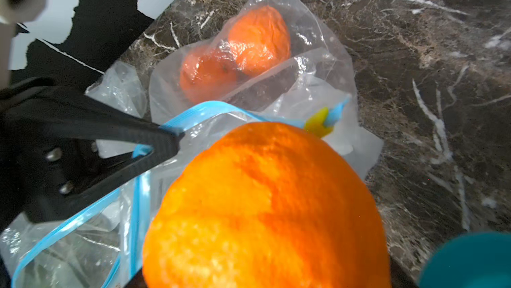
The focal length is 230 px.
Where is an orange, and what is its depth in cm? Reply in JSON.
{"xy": [267, 235], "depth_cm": 5.1}
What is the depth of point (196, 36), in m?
0.398
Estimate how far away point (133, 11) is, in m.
0.496
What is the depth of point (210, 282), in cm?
4.9
